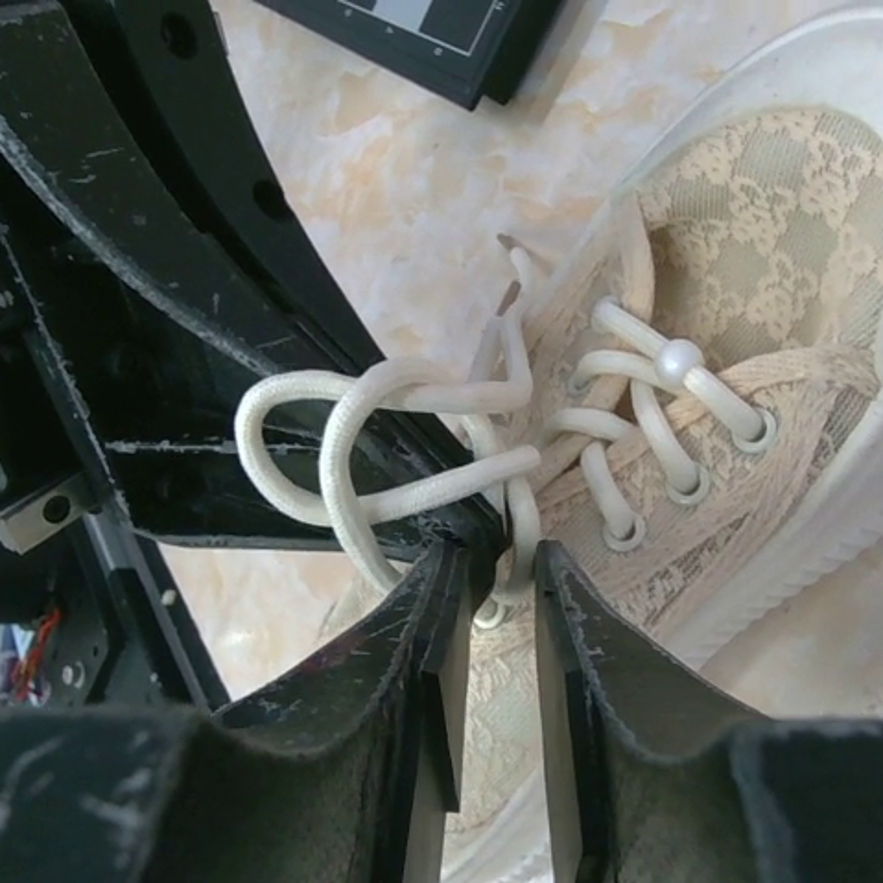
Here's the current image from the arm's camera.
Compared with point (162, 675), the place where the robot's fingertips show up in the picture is higher.
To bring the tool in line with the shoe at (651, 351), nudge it right.
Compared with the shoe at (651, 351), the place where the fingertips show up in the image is lower.
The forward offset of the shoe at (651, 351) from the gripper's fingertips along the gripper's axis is 1.5 in.
